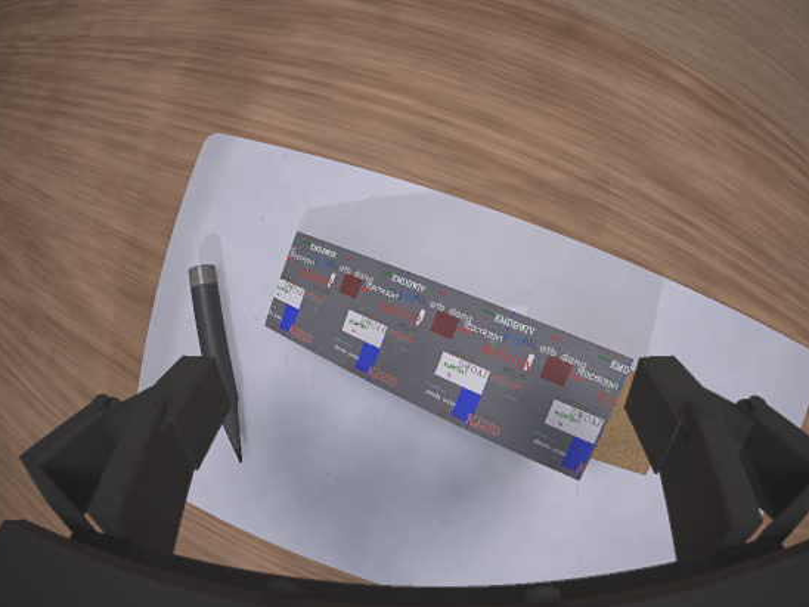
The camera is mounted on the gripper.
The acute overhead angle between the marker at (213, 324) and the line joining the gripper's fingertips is 80 degrees.
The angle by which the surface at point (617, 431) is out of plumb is 90 degrees.
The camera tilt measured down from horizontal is 84 degrees.
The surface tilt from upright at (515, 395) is 71 degrees.
